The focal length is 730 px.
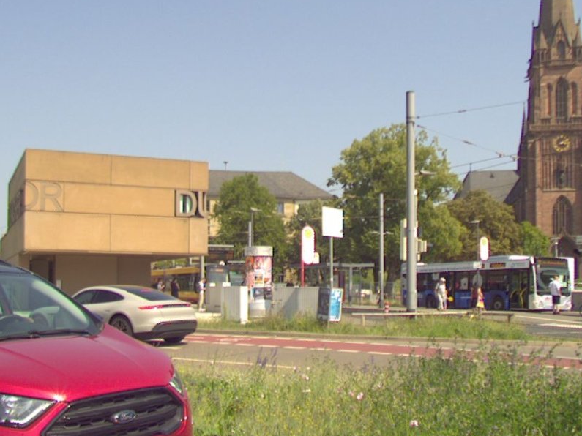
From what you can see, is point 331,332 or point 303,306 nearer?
point 331,332

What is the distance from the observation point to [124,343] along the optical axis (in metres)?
4.41

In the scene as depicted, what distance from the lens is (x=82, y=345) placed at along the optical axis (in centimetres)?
408

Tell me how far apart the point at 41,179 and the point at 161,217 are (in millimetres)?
6076

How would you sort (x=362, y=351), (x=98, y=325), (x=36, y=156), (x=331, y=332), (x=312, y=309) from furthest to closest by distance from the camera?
(x=36, y=156) > (x=312, y=309) > (x=331, y=332) > (x=362, y=351) > (x=98, y=325)

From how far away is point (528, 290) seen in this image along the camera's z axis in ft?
125

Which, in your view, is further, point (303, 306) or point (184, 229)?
point (184, 229)

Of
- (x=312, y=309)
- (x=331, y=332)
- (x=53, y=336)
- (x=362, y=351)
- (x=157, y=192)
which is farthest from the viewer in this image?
(x=157, y=192)

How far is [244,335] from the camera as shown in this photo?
66.5 ft

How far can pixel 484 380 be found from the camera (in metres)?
6.46

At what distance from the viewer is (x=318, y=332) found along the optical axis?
1952 cm

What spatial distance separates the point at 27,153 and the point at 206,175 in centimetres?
891

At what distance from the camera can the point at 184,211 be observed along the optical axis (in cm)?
3721

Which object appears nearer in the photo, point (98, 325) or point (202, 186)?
point (98, 325)

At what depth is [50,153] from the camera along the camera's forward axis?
34369 millimetres

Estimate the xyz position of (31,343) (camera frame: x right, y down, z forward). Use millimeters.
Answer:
(-1477, 691, 4021)

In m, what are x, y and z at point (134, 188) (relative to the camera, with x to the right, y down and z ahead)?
(-7.85, -1.43, 35.95)

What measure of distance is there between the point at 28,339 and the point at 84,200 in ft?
105

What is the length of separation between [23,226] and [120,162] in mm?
5563

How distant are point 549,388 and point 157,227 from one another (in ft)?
102

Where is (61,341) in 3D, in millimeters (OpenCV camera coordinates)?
(-1324, 690, 4091)

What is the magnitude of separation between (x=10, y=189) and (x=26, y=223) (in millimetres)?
10077

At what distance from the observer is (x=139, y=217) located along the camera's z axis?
35917 millimetres
